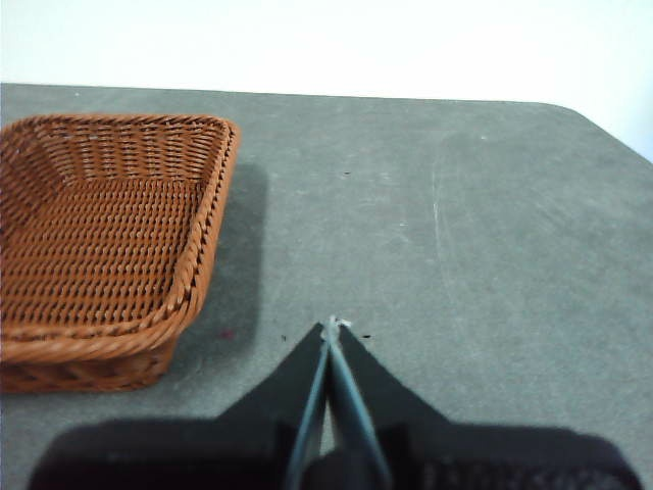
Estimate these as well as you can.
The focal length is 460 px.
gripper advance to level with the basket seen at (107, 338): 7 centimetres
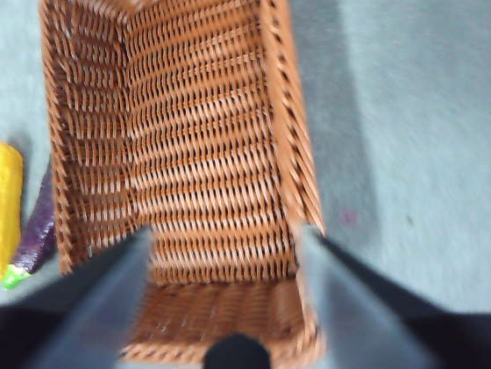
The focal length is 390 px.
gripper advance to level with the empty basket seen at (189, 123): 19 centimetres
